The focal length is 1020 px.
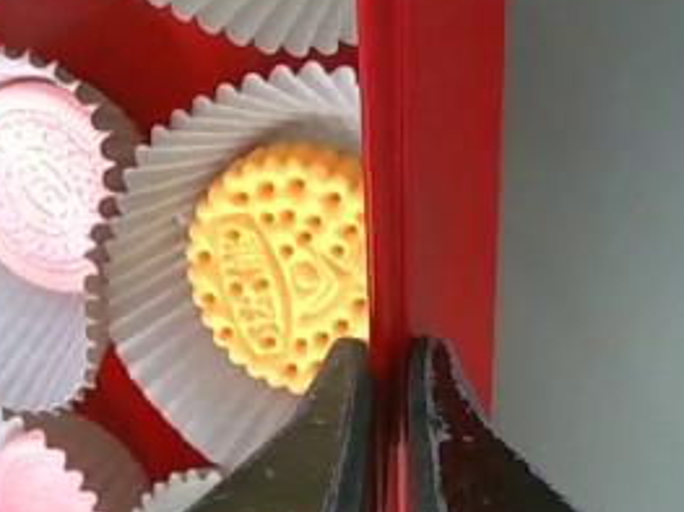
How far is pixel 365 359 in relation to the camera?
133 millimetres

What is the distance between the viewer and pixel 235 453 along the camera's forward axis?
0.646ft

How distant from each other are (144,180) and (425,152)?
0.078 metres

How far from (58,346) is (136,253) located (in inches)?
1.12

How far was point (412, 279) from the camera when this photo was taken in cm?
12.7

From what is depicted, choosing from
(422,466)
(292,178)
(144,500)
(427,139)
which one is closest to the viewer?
(422,466)

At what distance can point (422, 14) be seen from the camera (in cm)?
11.3

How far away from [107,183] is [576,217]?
0.085 metres

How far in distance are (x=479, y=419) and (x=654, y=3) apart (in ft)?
0.282

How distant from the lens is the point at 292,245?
0.179 metres

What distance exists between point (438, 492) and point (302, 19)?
0.307 ft

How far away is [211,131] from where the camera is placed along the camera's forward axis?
180 mm

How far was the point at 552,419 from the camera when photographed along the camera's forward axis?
198mm

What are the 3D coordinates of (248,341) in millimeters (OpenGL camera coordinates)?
(-17, -16, -190)

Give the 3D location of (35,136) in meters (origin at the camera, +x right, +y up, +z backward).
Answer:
(-0.056, 0.022, -0.191)

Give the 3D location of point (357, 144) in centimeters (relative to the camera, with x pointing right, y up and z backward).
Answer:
(0.3, 1.9, -17.7)

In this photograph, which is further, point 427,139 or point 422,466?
point 427,139

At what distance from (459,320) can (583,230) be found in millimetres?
39

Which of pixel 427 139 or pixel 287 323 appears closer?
pixel 427 139

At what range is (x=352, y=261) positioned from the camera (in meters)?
0.177

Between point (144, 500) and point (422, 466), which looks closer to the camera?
point (422, 466)

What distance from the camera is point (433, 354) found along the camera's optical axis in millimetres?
132

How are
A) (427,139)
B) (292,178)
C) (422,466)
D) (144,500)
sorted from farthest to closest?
(144,500) > (292,178) > (427,139) > (422,466)
